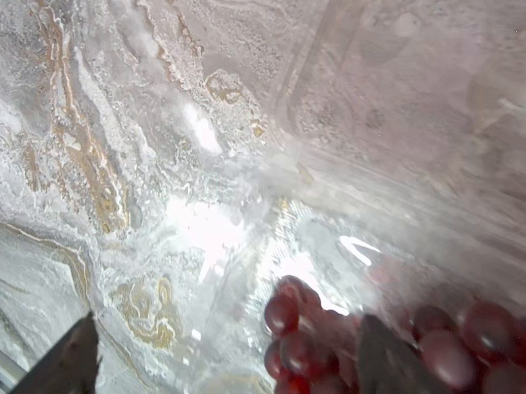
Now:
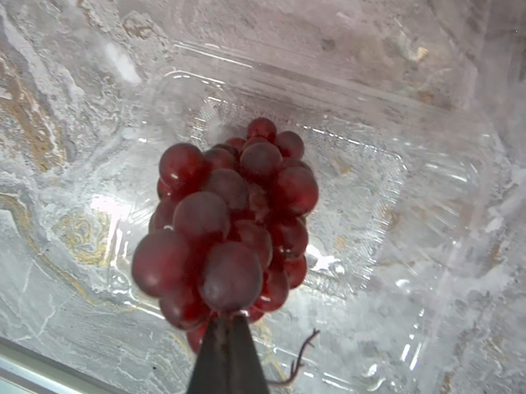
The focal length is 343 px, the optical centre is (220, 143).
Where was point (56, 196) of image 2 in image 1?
[116, 261]
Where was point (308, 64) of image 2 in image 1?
[447, 162]
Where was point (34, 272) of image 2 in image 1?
hidden
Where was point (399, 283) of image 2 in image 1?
out of view
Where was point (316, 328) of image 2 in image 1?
out of view
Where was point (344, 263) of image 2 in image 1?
out of view
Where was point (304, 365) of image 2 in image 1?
out of view
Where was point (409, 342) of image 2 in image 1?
out of view
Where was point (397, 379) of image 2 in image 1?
out of view
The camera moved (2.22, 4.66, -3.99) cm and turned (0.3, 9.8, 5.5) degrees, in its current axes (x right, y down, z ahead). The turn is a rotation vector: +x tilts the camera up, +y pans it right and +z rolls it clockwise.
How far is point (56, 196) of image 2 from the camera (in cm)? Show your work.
In image 1: (116, 261)
Lens distortion: small, but non-square pixels can throw off triangulation
Depth ≈ 25.5 cm
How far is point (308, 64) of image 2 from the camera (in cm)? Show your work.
In image 1: (447, 162)
Lens distortion: small, but non-square pixels can throw off triangulation
Depth ≈ 21.5 cm
